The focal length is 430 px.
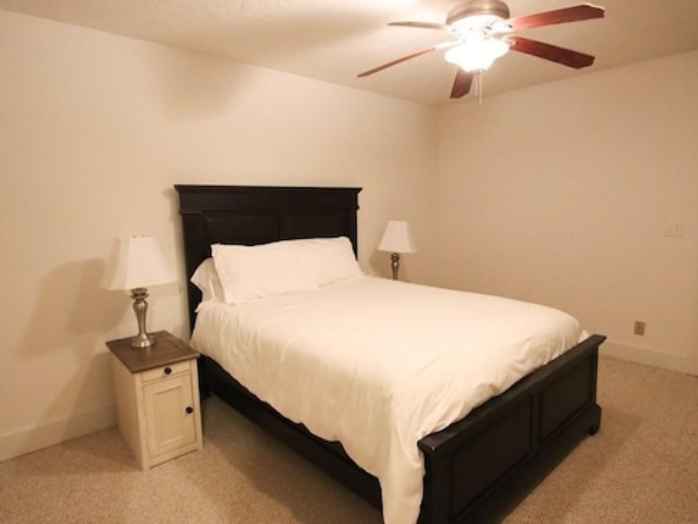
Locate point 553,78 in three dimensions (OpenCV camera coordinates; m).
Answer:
(1.73, -1.55, 3.48)

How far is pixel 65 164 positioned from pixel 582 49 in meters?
3.32

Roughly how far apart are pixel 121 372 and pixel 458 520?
1879 mm

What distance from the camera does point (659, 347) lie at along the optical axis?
316 cm

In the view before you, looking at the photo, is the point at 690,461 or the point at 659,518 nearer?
the point at 659,518

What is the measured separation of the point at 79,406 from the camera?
264 cm

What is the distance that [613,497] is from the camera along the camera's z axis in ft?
6.02

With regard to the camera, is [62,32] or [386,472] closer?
[386,472]

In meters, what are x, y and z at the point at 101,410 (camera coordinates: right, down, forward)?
(-1.49, 0.91, 2.70)

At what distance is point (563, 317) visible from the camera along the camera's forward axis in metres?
2.24

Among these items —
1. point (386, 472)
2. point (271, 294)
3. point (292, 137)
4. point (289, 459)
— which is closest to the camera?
point (386, 472)

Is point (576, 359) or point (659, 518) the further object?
point (576, 359)

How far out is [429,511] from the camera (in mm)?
1448

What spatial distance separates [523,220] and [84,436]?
12.2 ft

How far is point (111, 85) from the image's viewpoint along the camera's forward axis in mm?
2628

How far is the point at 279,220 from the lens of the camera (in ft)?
10.9

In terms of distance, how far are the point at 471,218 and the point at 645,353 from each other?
1955mm

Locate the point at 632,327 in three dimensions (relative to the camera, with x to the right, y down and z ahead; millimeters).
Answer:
(2317, 535, 3302)

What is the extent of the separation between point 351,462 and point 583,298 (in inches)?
109

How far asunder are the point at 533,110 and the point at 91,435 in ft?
13.5

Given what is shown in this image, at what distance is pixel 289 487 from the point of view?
6.74 feet

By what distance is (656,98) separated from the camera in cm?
302

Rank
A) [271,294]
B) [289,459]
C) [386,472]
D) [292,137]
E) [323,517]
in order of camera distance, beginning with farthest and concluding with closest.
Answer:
[292,137], [271,294], [289,459], [323,517], [386,472]
